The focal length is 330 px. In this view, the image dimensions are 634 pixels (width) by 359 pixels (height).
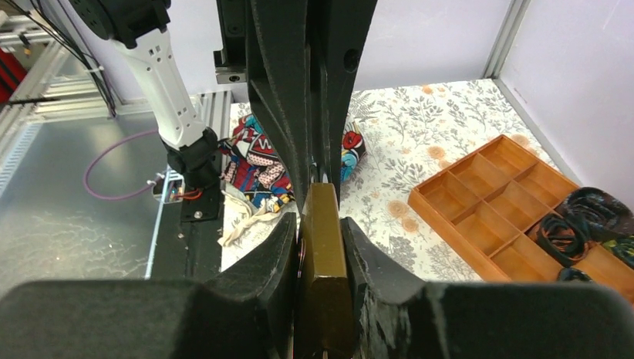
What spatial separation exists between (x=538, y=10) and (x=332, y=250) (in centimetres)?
90.8

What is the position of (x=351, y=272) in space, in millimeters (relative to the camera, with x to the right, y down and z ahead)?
(10, 27, 95)

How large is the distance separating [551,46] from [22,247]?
1.143 meters

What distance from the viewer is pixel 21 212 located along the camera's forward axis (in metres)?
0.670

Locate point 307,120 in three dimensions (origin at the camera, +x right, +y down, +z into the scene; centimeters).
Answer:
(-0.4, -2.7, 15.1)

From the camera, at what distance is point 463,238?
1.796 ft

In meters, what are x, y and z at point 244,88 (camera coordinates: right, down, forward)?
(-0.193, -0.244, 0.902)

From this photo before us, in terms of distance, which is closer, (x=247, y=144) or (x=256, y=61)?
(x=256, y=61)

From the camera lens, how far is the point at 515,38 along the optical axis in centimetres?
82.8

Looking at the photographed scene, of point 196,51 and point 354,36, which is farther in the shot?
point 196,51

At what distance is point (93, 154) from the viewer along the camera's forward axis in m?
0.763

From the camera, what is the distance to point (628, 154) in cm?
57.2

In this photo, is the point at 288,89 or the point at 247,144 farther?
the point at 247,144

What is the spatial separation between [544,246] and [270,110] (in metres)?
0.541

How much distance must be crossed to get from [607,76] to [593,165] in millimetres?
169

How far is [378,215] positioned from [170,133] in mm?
394

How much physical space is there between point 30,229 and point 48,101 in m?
0.431

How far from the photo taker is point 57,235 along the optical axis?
633mm

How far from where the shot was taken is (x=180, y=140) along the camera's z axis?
562mm

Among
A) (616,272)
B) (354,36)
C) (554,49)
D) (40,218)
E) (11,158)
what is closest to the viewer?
(354,36)

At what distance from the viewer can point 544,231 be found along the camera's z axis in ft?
1.729

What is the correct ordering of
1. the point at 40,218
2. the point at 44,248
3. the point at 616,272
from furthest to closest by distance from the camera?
1. the point at 40,218
2. the point at 44,248
3. the point at 616,272

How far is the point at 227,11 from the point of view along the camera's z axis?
13.6 cm
